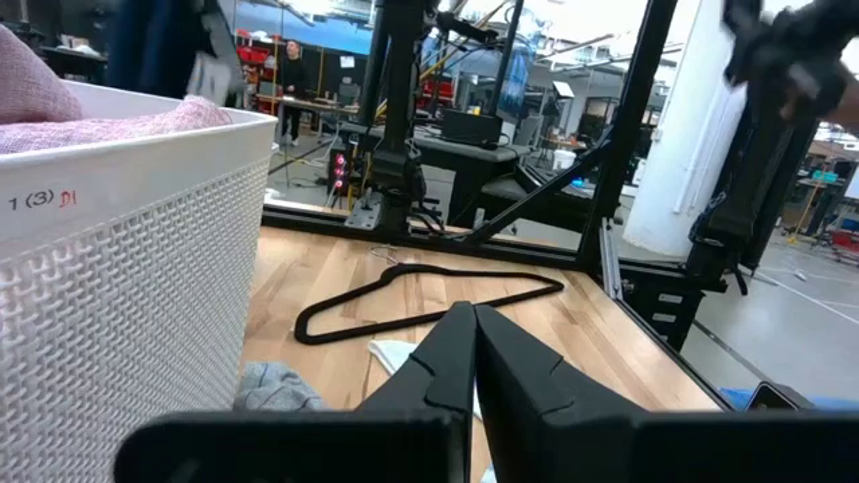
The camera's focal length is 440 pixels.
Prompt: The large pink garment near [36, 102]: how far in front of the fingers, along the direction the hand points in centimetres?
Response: 12.9 cm

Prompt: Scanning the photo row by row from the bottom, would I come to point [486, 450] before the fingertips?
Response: yes

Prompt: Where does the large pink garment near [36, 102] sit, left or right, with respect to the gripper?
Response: left

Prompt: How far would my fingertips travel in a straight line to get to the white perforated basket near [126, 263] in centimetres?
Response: 12.4 cm

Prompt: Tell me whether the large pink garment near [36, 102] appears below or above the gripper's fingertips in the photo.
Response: above

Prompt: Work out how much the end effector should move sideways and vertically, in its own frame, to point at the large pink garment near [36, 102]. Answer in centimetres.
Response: 20.9 cm left, 4.9 cm up

